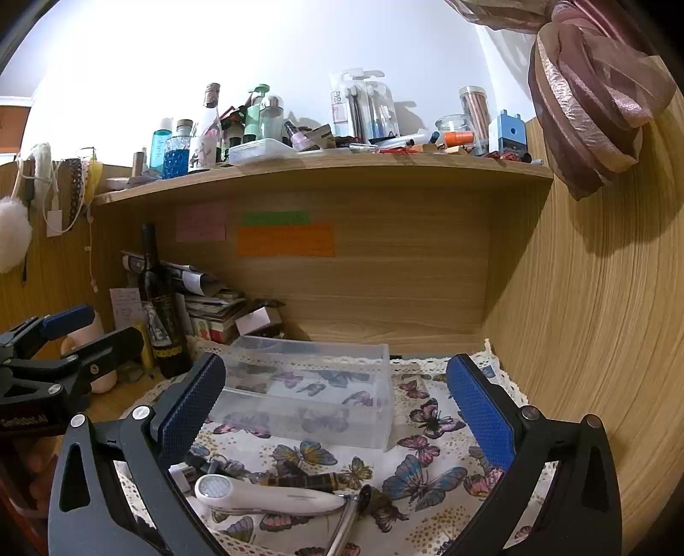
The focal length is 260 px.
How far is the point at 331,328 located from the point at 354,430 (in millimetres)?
287

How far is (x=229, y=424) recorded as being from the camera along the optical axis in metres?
0.312

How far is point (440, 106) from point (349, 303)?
1.526 ft

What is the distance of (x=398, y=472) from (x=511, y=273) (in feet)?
1.149

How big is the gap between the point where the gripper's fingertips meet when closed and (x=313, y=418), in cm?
19.6

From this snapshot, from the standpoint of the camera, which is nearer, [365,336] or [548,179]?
[548,179]

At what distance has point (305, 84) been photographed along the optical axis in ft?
1.488

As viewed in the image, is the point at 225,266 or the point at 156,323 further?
the point at 225,266

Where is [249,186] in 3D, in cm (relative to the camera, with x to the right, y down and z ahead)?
(-13.8, -15.7, 39.3)

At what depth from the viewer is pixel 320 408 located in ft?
0.903

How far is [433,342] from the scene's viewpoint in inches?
20.73

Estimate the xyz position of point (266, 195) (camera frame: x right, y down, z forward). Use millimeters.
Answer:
(-141, -180, 505)

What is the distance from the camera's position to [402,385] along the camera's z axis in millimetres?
414

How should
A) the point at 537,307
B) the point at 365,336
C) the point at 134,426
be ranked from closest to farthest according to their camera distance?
the point at 134,426 → the point at 537,307 → the point at 365,336

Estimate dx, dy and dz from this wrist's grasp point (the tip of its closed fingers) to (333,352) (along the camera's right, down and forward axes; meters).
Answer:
(-0.004, 0.078, 0.303)

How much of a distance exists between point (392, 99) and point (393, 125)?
96mm

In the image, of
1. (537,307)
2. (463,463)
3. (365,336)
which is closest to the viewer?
(463,463)

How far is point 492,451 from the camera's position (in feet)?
0.202

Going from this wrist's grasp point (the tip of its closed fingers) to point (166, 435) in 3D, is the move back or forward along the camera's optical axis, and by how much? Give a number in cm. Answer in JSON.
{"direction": "back", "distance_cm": 7.2}

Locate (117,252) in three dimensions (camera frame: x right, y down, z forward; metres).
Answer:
(-0.475, -0.068, 0.428)

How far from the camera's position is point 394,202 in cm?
47.5

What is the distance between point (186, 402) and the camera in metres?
0.072

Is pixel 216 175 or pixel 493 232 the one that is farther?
pixel 493 232

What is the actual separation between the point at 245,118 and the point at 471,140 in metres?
0.400

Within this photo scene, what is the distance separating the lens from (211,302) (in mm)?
463

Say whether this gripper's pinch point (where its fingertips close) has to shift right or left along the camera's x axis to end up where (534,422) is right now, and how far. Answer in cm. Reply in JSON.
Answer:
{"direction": "right", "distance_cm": 5.9}
